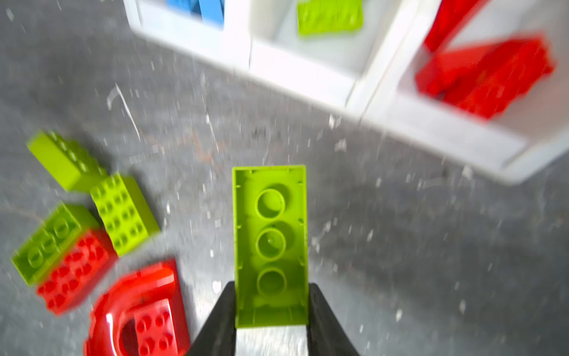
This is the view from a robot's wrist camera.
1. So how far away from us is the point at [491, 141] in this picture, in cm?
14.1 cm
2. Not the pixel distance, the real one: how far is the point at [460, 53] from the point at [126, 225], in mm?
313 mm
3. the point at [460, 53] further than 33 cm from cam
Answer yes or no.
No
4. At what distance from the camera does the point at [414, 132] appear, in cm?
15.4 cm
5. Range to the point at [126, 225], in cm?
17.8 cm
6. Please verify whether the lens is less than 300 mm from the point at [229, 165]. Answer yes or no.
Yes
